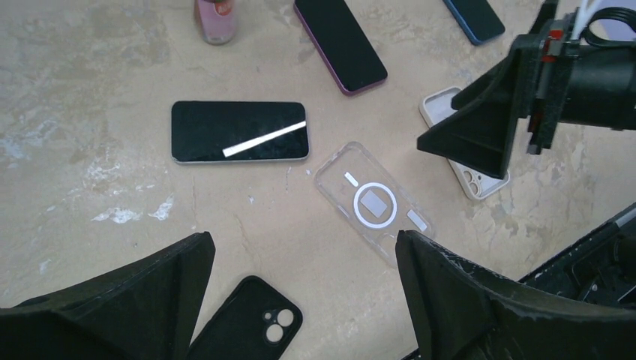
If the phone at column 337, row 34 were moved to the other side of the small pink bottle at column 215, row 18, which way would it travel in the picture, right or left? Left.
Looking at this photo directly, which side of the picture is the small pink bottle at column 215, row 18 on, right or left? Left.
